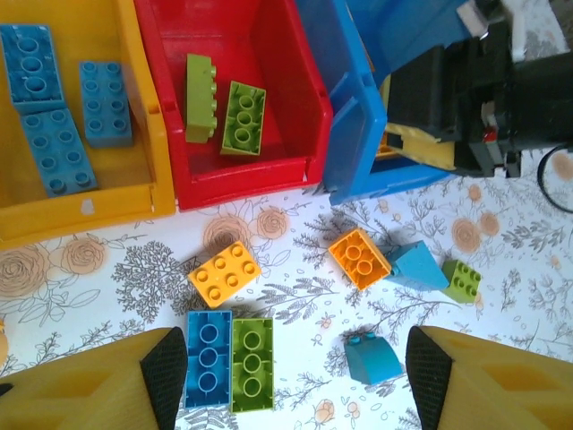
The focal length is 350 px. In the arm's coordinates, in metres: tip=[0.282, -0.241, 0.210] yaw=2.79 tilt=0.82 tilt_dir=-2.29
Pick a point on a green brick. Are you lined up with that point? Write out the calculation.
Green brick: pixel (253, 394)
Spot straight below the gripper: (208, 331)
Error right in the image ≈ 0.034 m
Error up in the image ≈ -0.044 m
Image right, in the arm's axes = (cos(yaw), sin(yaw)) = (cos(2.79), sin(2.79)) = (-0.939, 0.344)
Image up, in the arm's axes = (-sin(yaw), cos(yaw)) = (-0.344, -0.939)
Move = error right × image right + error up × image up = 0.034 × (-0.939, 0.344) + (-0.044) × (-0.344, -0.939) = (-0.017, 0.053) m
New position = tip + move = (0.282, -0.241) + (-0.017, 0.053) = (0.265, -0.188) m
Distance to move = √((-0.017)² + 0.053²) = 0.056 m
Lined up (within 0.02 m)? 0.056 ≥ 0.02, so no
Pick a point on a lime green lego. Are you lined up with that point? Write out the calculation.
Lime green lego: pixel (245, 107)
Spot straight below the gripper: (208, 331)
Error right in the image ≈ 0.023 m
Error up in the image ≈ 0.188 m
Image right, in the arm's axes = (cos(yaw), sin(yaw)) = (cos(2.79), sin(2.79)) = (-0.939, 0.344)
Image up, in the arm's axes = (-sin(yaw), cos(yaw)) = (-0.344, -0.939)
Move = error right × image right + error up × image up = 0.023 × (-0.939, 0.344) + 0.188 × (-0.344, -0.939) = (-0.086, -0.169) m
New position = tip + move = (0.282, -0.241) + (-0.086, -0.169) = (0.196, -0.410) m
Distance to move = √((-0.086)² + (-0.169)²) = 0.190 m
Lined up (within 0.02 m)? 0.190 ≥ 0.02, so no
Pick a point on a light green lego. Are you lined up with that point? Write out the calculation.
Light green lego: pixel (464, 279)
Spot straight below the gripper: (208, 331)
Error right in the image ≈ 0.244 m
Error up in the image ≈ 0.043 m
Image right, in the arm's axes = (cos(yaw), sin(yaw)) = (cos(2.79), sin(2.79)) = (-0.939, 0.344)
Image up, in the arm's axes = (-sin(yaw), cos(yaw)) = (-0.344, -0.939)
Move = error right × image right + error up × image up = 0.244 × (-0.939, 0.344) + 0.043 × (-0.344, -0.939) = (-0.244, 0.044) m
New position = tip + move = (0.282, -0.241) + (-0.244, 0.044) = (0.038, -0.197) m
Distance to move = √((-0.244)² + 0.044²) = 0.248 m
Lined up (within 0.02 m)? 0.248 ≥ 0.02, so no
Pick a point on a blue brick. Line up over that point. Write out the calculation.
Blue brick: pixel (34, 84)
Spot straight below the gripper: (208, 331)
Error right in the image ≈ -0.133 m
Error up in the image ≈ 0.171 m
Image right, in the arm's axes = (cos(yaw), sin(yaw)) = (cos(2.79), sin(2.79)) = (-0.939, 0.344)
Image up, in the arm's axes = (-sin(yaw), cos(yaw)) = (-0.344, -0.939)
Move = error right × image right + error up × image up = -0.133 × (-0.939, 0.344) + 0.171 × (-0.344, -0.939) = (0.066, -0.206) m
New position = tip + move = (0.282, -0.241) + (0.066, -0.206) = (0.348, -0.447) m
Distance to move = √(0.066² + (-0.206)²) = 0.216 m
Lined up to begin with (within 0.02 m)? 0.216 ≥ 0.02, so no
